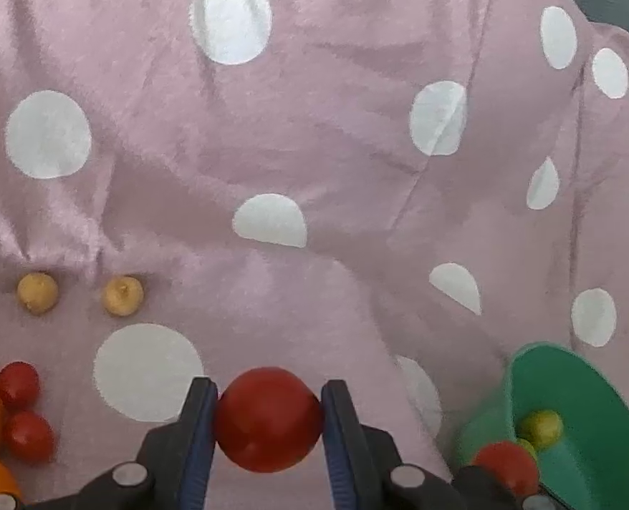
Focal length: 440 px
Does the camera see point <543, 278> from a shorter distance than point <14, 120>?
No.
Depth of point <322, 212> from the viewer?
About 39.7 centimetres.
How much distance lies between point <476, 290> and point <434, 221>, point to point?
About 9.2 centimetres.
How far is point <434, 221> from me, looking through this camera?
About 43.9 centimetres.
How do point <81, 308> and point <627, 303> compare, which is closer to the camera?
Point <81, 308>.
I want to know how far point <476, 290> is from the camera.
About 45.7 centimetres.
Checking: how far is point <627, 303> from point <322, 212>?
About 40.2 centimetres.
